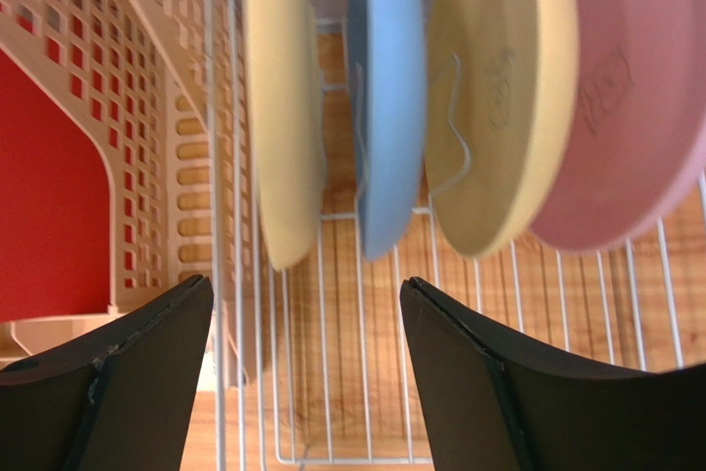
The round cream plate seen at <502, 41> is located 20 cm from the end effector's fingertips.
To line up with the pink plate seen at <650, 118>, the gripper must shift right.
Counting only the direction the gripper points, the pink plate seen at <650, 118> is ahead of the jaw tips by 10 cm.
